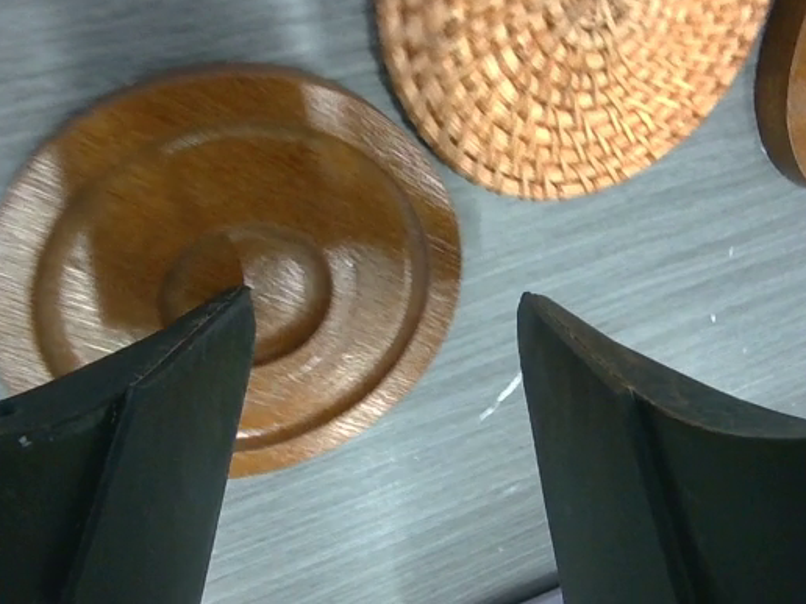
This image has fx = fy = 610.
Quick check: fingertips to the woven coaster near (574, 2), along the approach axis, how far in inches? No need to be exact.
2
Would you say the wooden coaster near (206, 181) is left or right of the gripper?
left
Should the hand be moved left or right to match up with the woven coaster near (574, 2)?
right
